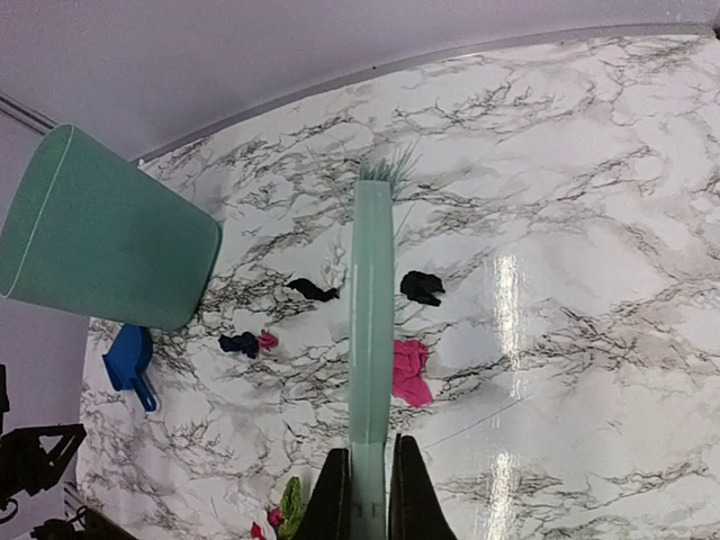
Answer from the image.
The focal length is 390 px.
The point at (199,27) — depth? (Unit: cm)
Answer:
44.7
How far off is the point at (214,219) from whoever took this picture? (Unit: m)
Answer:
0.534
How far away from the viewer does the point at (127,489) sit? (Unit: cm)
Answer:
48.8
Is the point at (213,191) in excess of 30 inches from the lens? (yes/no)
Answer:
No.
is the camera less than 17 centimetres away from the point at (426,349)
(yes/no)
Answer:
No.
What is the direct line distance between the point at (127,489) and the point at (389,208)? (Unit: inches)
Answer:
26.0
